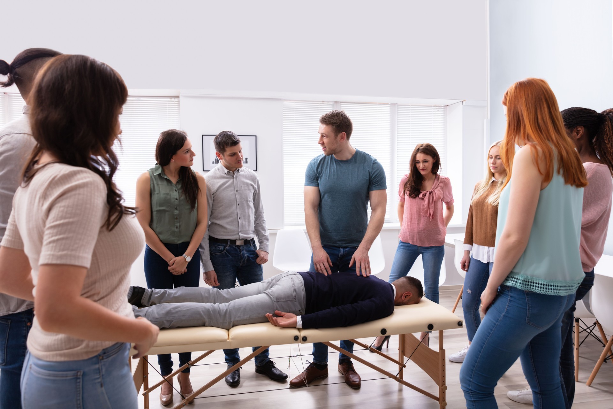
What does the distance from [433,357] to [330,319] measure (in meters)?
0.75

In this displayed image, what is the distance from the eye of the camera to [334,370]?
2.65m

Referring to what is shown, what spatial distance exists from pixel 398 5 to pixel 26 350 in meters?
4.10

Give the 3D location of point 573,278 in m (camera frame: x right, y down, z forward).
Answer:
(0.86, 0.24, 1.27)

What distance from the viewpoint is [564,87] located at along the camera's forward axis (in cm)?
349

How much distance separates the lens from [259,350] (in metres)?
1.98

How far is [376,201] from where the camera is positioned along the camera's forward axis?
2.39m

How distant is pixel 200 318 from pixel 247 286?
0.34 m

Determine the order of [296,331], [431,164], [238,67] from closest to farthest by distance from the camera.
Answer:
[296,331] → [431,164] → [238,67]

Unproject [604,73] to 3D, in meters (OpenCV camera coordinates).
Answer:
(2.36, -1.04, 3.13)

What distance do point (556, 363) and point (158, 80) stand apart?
375 cm

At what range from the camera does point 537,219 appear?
126cm

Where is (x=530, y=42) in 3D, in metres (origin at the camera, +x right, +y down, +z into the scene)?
(2.15, -1.56, 3.80)

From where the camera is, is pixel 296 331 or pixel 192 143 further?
pixel 192 143

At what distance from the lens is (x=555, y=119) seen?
50.7 inches

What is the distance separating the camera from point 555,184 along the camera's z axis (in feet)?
4.05

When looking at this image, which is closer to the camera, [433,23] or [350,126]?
[350,126]

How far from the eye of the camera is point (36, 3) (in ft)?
11.1

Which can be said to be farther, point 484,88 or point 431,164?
point 484,88

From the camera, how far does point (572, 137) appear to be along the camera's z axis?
1762 mm

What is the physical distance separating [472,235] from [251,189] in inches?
58.1

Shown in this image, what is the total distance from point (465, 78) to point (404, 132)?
0.90 meters

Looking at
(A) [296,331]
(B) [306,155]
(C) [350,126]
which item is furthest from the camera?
(B) [306,155]
